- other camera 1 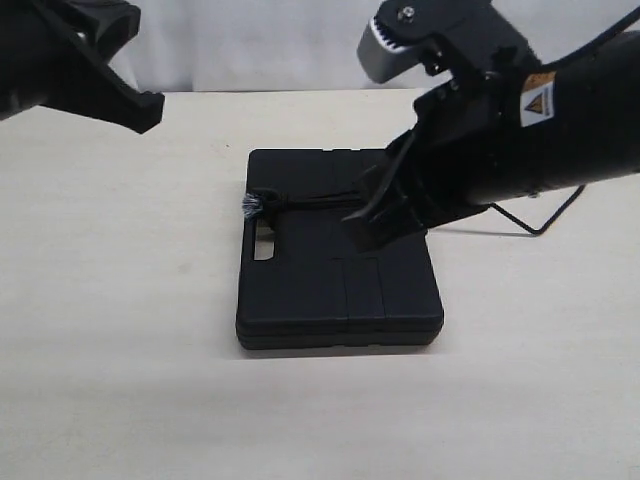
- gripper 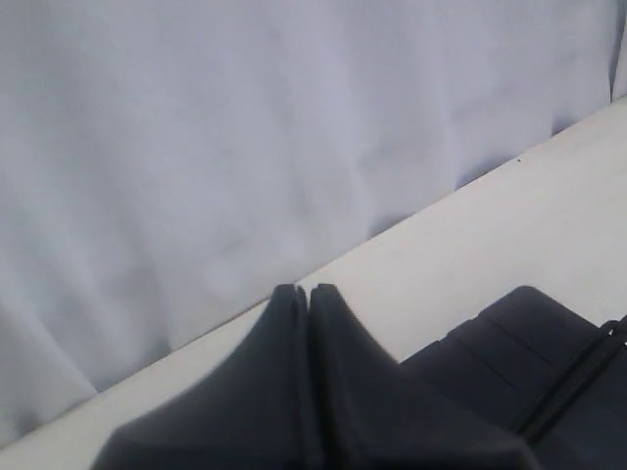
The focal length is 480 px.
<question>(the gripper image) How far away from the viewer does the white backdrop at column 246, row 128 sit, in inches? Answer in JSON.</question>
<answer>{"estimate_in": 20.9}</answer>
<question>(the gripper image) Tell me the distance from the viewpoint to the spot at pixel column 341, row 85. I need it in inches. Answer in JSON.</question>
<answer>{"estimate_in": 22.6}</answer>
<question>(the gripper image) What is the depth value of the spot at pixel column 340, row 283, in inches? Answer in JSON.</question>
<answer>{"estimate_in": 25.0}</answer>
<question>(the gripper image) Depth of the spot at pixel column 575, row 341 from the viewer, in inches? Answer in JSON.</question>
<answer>{"estimate_in": 15.8}</answer>
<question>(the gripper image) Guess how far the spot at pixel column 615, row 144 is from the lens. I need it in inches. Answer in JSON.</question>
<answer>{"estimate_in": 30.2}</answer>
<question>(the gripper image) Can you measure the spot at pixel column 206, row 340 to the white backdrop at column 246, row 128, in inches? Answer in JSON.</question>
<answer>{"estimate_in": 10.8}</answer>
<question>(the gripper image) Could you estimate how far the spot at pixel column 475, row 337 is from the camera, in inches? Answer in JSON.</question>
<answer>{"estimate_in": 16.8}</answer>
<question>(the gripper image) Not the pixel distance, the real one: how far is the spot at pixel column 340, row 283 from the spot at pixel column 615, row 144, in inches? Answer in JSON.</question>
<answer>{"estimate_in": 19.8}</answer>
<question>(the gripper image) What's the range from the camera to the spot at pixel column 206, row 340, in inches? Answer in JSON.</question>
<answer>{"estimate_in": 24.1}</answer>
